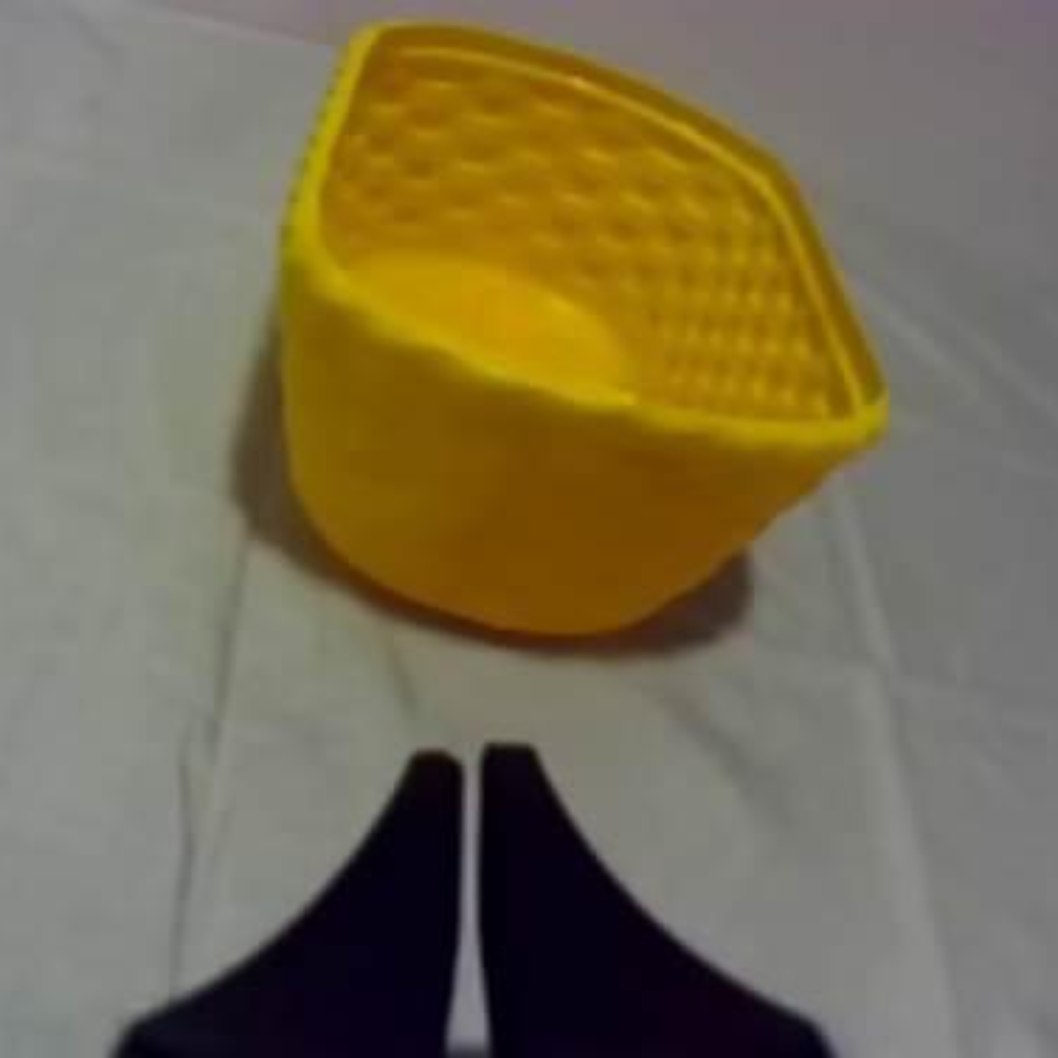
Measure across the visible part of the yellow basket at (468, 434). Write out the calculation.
Actual size ≈ 15.0 cm
Edges: (284, 259), (856, 449)
Apparent size = √((856 − 284)² + (449 − 259)²) = 603 px
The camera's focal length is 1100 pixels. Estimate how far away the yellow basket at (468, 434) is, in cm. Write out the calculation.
Distance = focal length × actual size ÷ apparent size = 1100 × 15.0 ÷ 603 = 27.4 cm
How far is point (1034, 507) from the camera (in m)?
0.482
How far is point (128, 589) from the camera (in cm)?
29.2
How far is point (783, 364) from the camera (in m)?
0.352
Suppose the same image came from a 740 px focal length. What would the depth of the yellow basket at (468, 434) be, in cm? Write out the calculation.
Distance = focal length × actual size ÷ apparent size = 740 × 15.0 ÷ 603 = 18.4 cm
